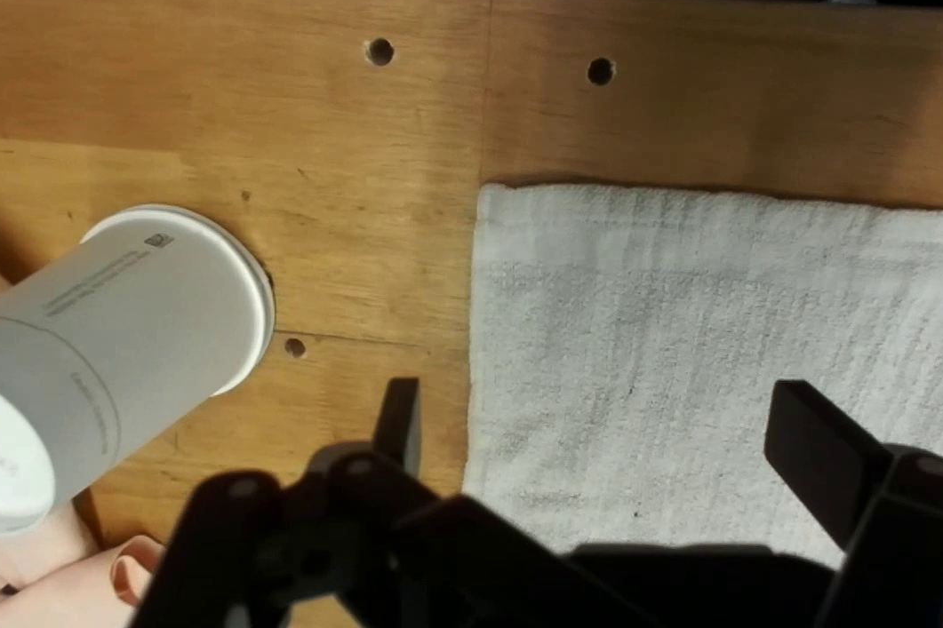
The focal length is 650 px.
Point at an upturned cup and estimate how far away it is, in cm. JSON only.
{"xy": [132, 317], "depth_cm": 23.4}
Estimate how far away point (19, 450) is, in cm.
19.2
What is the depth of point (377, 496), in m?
0.107
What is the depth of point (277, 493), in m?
0.109
